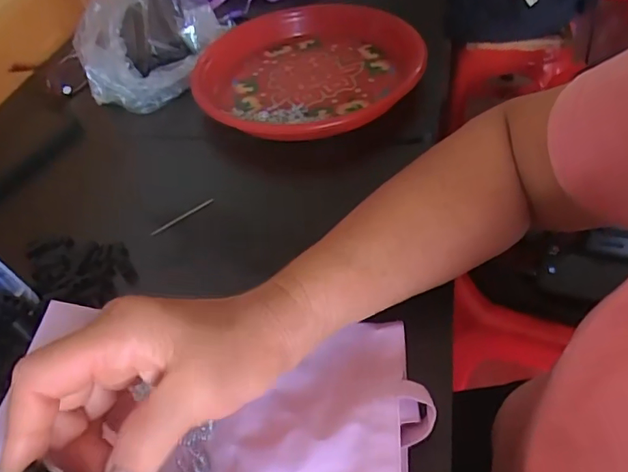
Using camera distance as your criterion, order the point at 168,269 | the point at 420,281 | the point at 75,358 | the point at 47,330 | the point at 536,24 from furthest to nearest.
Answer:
the point at 536,24, the point at 168,269, the point at 47,330, the point at 420,281, the point at 75,358

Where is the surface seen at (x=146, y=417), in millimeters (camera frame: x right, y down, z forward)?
(-70, 76, 218)

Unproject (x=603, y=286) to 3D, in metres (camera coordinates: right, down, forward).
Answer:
(0.364, 0.063, 0.627)

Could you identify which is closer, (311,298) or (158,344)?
(158,344)

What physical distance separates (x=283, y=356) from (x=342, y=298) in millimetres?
48

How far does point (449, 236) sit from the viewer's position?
313 mm

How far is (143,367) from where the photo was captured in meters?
0.22

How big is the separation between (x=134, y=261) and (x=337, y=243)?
0.19 m

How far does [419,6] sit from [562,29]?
35.5 centimetres

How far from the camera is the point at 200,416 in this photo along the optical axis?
0.728ft

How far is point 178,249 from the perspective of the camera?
0.41m

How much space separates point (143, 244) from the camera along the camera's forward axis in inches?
16.43

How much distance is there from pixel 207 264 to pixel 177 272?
24 mm

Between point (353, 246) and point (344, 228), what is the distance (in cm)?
2.3

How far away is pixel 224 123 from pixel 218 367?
0.30m

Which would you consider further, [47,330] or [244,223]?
[244,223]

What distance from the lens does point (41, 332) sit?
349 mm

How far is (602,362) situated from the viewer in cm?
24.5

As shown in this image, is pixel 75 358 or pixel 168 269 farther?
pixel 168 269

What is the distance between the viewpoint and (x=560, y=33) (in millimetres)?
1130

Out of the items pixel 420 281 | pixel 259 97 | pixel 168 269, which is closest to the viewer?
pixel 420 281

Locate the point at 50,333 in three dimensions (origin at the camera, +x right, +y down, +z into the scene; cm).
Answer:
(-17.7, 6.6, 35.1)

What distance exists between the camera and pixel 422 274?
30.9 cm
